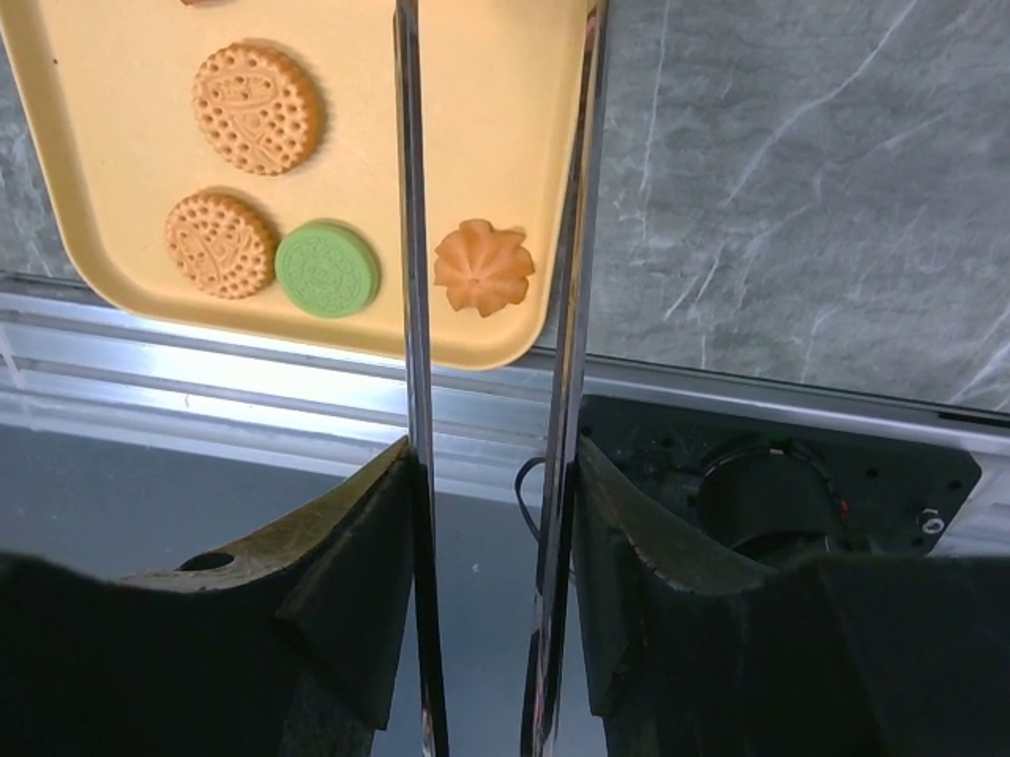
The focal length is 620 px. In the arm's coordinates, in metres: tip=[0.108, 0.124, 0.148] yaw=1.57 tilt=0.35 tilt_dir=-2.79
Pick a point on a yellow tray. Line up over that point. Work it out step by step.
Yellow tray: pixel (106, 67)
Where the gripper would land: (547, 254)
Offset right in the image ≈ -0.179 m
Offset up in the image ≈ 0.072 m
Image right, in the arm's axes = (cos(yaw), sin(yaw)) = (cos(1.57), sin(1.57)) = (0.001, 1.000)
Image up, in the arm's axes = (-sin(yaw), cos(yaw)) = (-1.000, 0.001)
Move = offset right * image right + offset up * image up = -0.179 * (0.001, 1.000) + 0.072 * (-1.000, 0.001) = (-0.072, -0.179) m
New position = tip + move = (0.108, 0.124) + (-0.072, -0.179) = (0.036, -0.055) m
Distance to move = sqrt((-0.072)^2 + (-0.179)^2) = 0.193 m
Lined up already (within 0.02 m)? 0.193 >= 0.02, so no
